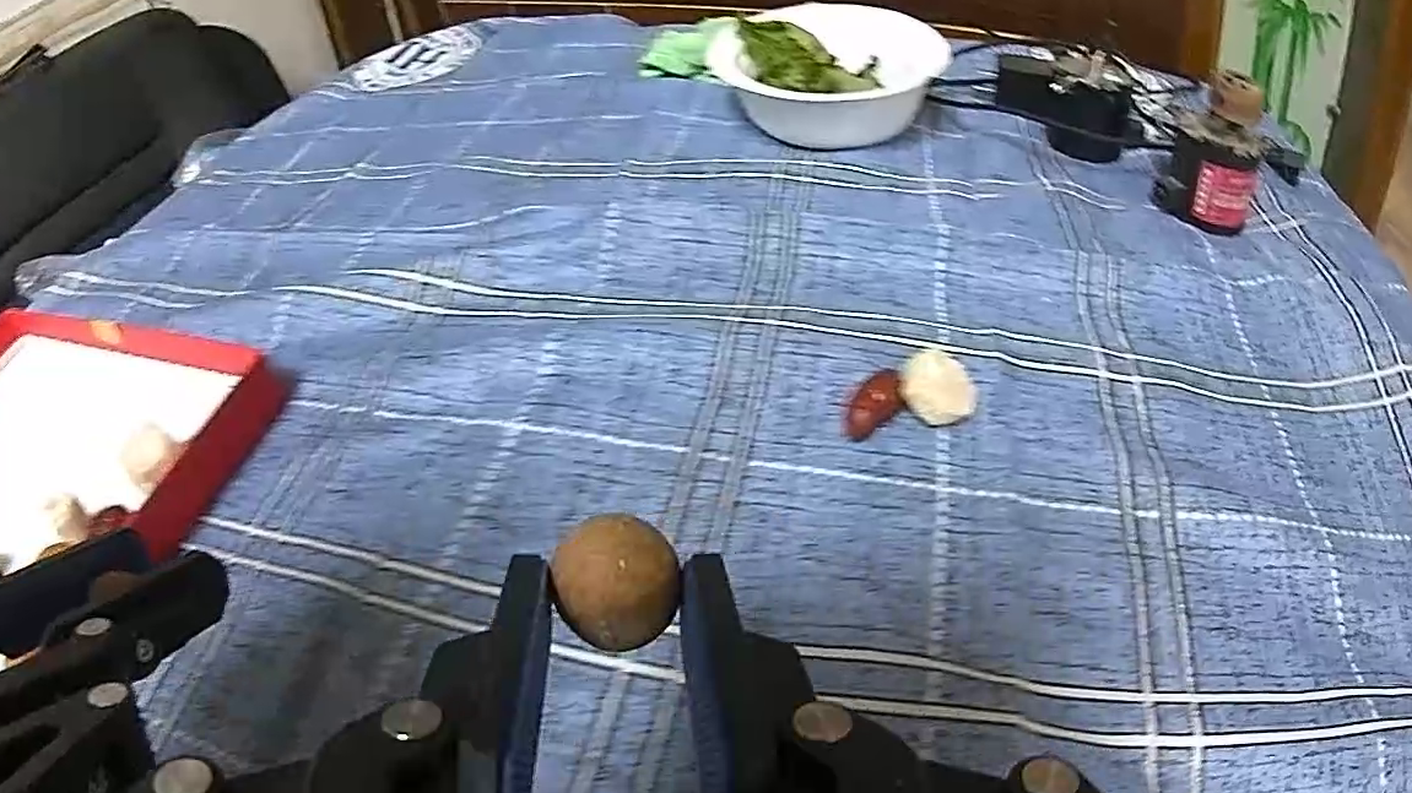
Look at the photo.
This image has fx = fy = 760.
A gripper closing on the small brown round fruit at (613, 570) needs an opening of about 2.1 cm.
Seen from the camera, the pink label lies at a depth of 30.2 cm.
The depth at the white bowl is 44.0 cm.
The vector from the pink label at (1220, 200) to the small brown round fruit at (613, 570) has a length of 40.4 cm.
As far as I can tell, the small brown round fruit at (613, 570) is 11.2 cm from the camera.
Relative to the camera, the blue plaid cloth sits at a depth of 18.5 cm.
